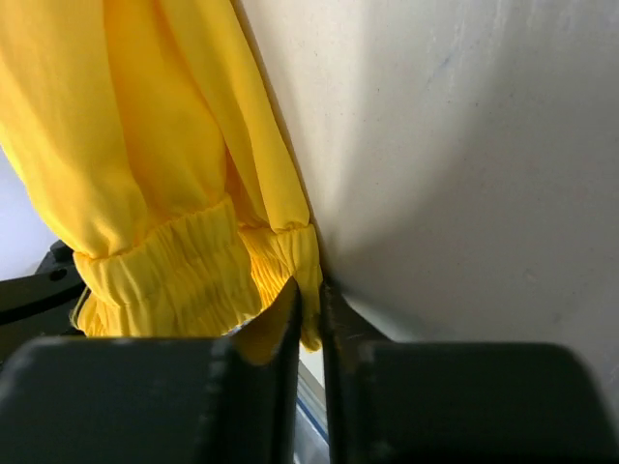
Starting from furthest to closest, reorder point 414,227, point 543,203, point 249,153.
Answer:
point 249,153 > point 414,227 > point 543,203

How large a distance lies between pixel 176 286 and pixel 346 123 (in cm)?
8.2

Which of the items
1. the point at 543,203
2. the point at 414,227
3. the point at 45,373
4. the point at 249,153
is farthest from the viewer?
the point at 249,153

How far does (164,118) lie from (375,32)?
8.0 centimetres

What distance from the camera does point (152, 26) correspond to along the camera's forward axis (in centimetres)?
12.3

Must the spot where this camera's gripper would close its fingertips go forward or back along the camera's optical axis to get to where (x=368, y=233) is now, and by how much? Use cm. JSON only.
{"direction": "back", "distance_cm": 3.2}

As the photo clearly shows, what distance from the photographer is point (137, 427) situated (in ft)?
0.10

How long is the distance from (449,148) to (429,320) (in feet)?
0.18

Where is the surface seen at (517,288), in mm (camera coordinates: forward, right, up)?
(81, 46, -13)

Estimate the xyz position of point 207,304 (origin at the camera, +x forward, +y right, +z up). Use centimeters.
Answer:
(14.3, -3.7, -2.8)

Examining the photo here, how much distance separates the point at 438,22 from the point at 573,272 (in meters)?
0.05

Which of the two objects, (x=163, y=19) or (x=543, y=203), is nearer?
(x=543, y=203)

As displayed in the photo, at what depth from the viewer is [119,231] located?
0.12 meters

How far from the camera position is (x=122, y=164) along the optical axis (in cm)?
12.3

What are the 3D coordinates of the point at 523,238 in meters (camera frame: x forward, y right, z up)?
(0.074, 0.043, -0.002)

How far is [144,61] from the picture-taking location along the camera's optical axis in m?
0.12

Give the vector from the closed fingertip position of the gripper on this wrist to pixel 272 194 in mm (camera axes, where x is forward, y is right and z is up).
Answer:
(-16, -11, 29)

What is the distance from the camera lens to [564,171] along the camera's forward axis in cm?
6.2

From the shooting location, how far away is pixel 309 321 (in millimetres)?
136

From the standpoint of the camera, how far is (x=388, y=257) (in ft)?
0.38

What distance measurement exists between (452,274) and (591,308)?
0.03 metres

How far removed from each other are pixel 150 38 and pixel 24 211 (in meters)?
0.72

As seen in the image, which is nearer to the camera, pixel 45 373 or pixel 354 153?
pixel 45 373

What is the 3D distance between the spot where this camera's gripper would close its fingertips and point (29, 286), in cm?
16.9

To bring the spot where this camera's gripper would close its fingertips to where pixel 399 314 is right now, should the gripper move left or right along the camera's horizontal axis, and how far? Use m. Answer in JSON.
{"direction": "right", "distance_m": 0.032}

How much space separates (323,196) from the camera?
12.8 cm
